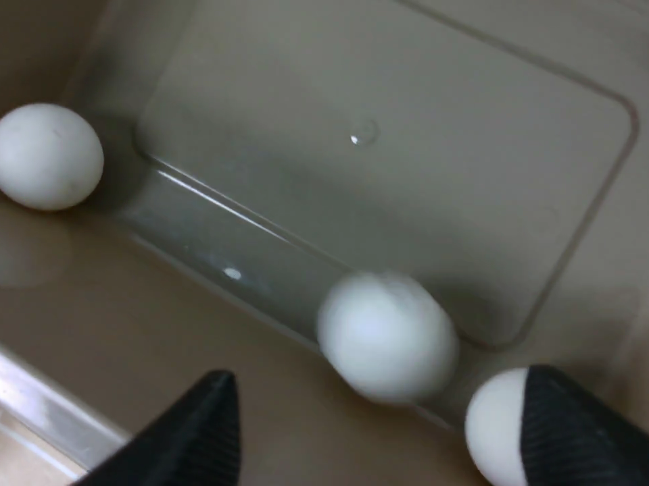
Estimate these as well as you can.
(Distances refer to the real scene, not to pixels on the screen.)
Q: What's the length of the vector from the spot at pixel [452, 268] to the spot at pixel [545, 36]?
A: approx. 87 millimeters
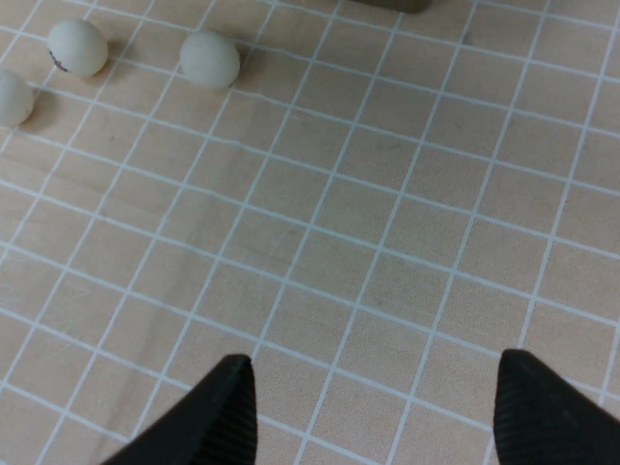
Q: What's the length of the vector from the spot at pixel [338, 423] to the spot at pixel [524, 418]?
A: approx. 247 millimeters
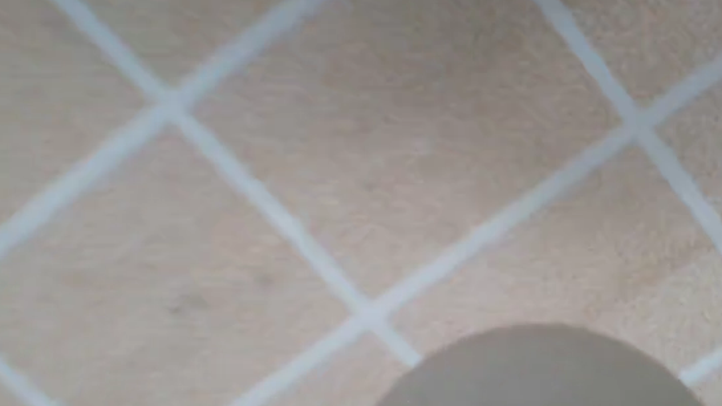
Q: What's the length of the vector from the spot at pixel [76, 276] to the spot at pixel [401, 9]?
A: approx. 60 millimeters
